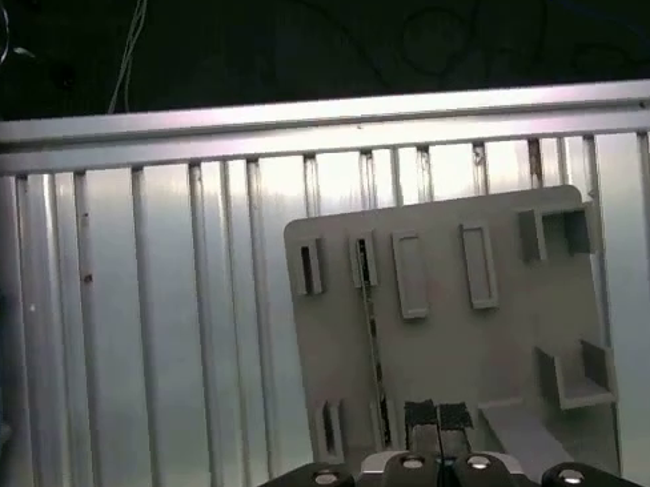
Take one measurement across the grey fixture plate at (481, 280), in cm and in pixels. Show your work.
True size ≈ 20.7 cm
Edge pixels: (301, 357), (599, 327)
Size in the image = sqrt((599 - 301)^2 + (357 - 327)^2) = 300 px
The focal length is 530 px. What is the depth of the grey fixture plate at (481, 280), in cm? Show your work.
Depth = focal length * true size / size in the image = 530 * 20.7 / 300 = 36.6 cm
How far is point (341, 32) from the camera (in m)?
1.212
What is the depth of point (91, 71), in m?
1.194
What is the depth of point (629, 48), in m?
1.241
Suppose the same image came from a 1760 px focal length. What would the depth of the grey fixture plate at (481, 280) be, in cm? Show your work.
Depth = focal length * true size / size in the image = 1760 * 20.7 / 300 = 121.4 cm
